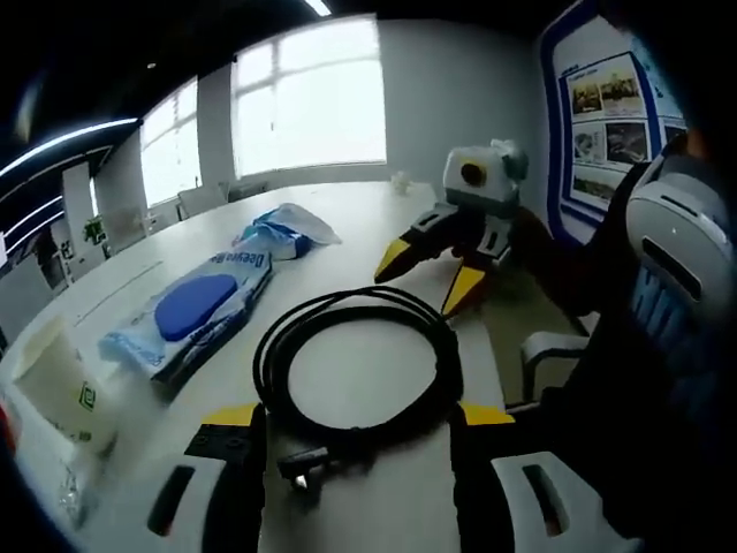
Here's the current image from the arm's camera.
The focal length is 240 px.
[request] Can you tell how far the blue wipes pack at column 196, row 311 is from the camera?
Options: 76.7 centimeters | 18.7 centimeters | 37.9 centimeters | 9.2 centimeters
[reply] 18.7 centimeters
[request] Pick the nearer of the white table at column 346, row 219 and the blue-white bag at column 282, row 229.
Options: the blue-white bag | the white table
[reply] the blue-white bag
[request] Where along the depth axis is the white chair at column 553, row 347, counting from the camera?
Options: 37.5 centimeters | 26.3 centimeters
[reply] 37.5 centimeters
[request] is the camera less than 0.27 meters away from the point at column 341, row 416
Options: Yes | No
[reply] Yes
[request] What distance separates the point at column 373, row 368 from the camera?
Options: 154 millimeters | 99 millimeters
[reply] 154 millimeters
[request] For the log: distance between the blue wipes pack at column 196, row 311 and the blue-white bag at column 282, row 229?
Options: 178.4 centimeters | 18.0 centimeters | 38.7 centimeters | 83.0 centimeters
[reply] 18.0 centimeters
